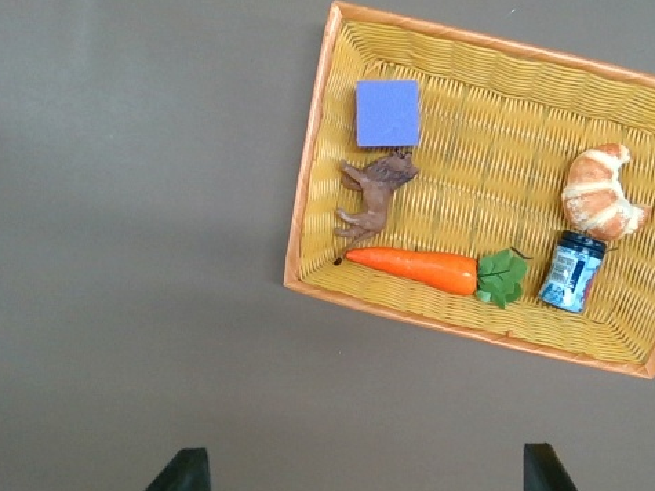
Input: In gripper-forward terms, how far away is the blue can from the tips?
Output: 37.8 centimetres
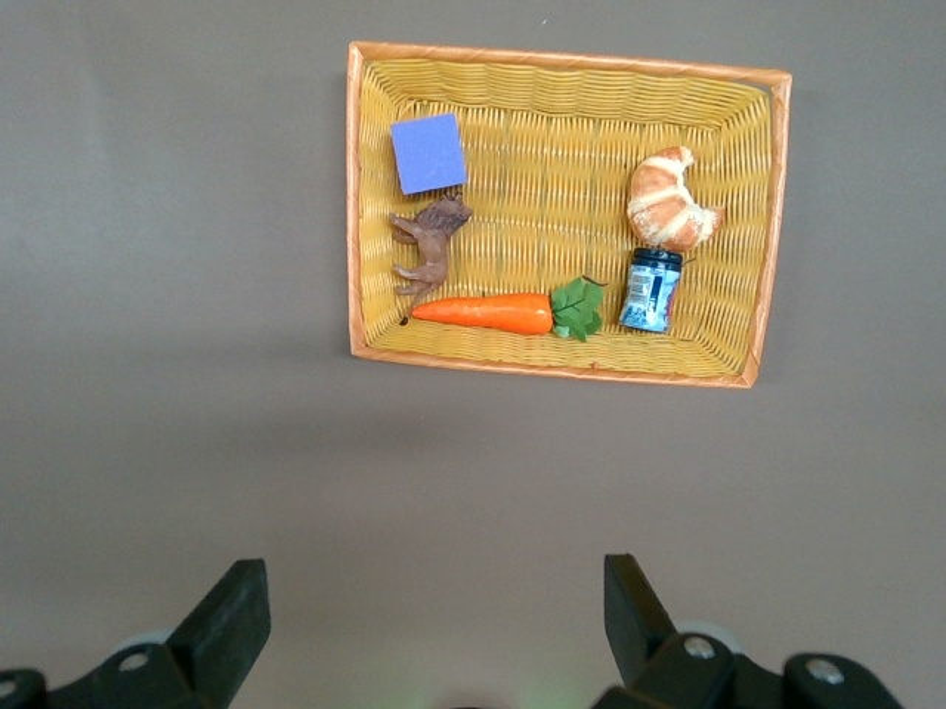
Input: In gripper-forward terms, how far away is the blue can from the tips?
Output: 39.4 centimetres
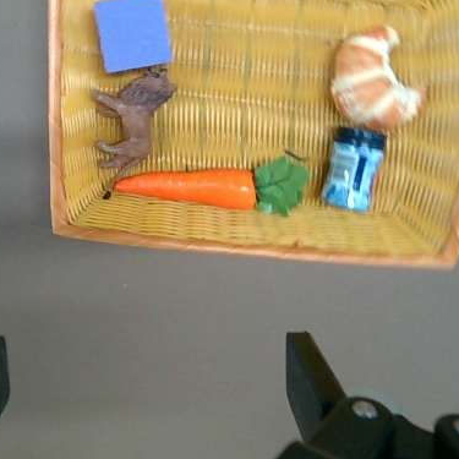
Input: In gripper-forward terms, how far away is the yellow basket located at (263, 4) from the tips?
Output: 32.6 centimetres
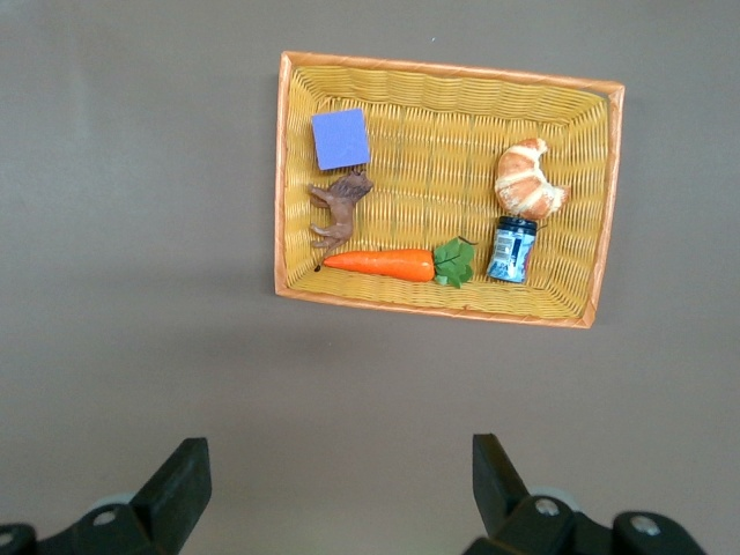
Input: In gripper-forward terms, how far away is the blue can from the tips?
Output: 39.0 centimetres
